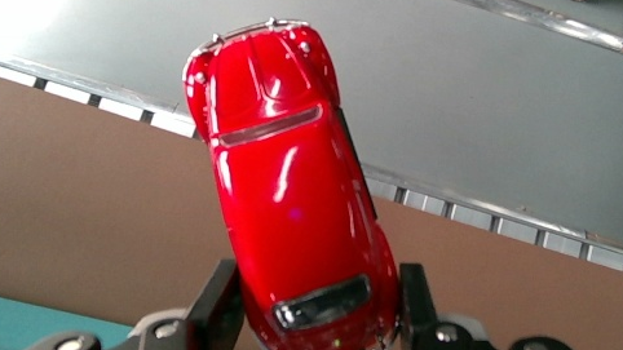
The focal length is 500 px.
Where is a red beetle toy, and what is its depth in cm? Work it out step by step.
Pixel: (319, 282)
Endpoints: (225, 222), (364, 181)
Apparent span = √((364 − 225)² + (222 − 181)²) = 145 px
Real span ≈ 3.9 cm
Distance from the camera = focal length × real span / apparent span = 500 × 3.9 / 145 = 13.4 cm
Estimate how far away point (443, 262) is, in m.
0.383
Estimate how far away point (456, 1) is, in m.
1.224
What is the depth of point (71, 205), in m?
0.353
